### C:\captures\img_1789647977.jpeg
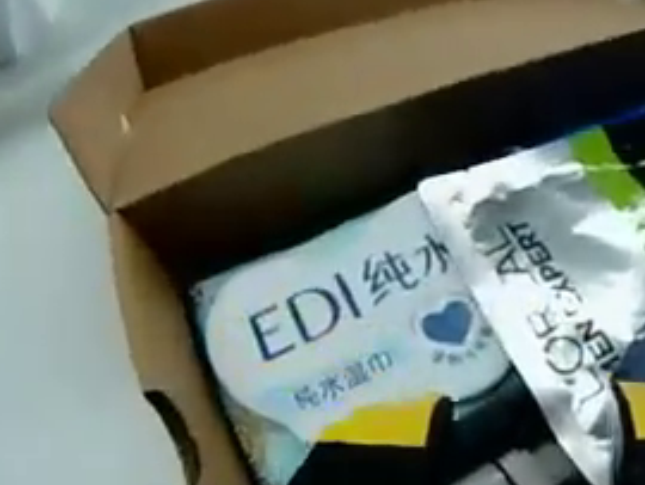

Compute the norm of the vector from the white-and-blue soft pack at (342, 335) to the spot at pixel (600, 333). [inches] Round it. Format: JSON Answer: {"estimate_in": 3}
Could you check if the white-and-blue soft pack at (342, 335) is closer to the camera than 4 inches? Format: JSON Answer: {"estimate": false}
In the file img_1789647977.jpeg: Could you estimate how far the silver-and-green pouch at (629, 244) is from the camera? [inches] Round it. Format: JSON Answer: {"estimate_in": 6}
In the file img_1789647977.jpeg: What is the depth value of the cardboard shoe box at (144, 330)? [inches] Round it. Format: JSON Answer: {"estimate_in": 6}
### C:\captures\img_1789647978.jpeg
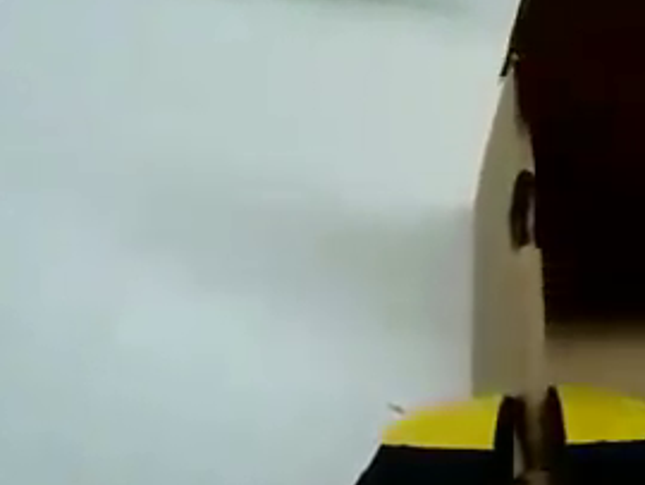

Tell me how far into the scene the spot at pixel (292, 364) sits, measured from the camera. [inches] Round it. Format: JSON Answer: {"estimate_in": 8}
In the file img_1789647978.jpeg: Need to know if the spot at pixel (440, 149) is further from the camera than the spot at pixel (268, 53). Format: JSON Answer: {"estimate": false}
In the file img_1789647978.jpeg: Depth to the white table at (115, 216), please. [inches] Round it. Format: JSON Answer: {"estimate_in": 10}
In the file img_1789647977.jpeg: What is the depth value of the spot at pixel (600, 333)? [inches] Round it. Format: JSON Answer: {"estimate_in": 5}
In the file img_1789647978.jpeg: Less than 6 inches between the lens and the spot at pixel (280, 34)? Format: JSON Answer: {"estimate": false}
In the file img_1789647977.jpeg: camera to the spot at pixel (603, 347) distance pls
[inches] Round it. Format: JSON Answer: {"estimate_in": 5}
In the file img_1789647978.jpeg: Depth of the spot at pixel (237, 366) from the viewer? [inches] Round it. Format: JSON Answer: {"estimate_in": 8}
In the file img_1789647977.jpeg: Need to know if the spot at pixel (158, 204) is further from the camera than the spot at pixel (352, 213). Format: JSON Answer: {"estimate": false}
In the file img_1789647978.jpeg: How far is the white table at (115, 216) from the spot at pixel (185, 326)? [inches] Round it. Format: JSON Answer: {"estimate_in": 3}
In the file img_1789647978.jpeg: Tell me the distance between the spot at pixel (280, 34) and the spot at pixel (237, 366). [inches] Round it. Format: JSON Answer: {"estimate_in": 10}
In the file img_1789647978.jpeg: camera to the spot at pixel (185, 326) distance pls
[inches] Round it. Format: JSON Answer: {"estimate_in": 9}
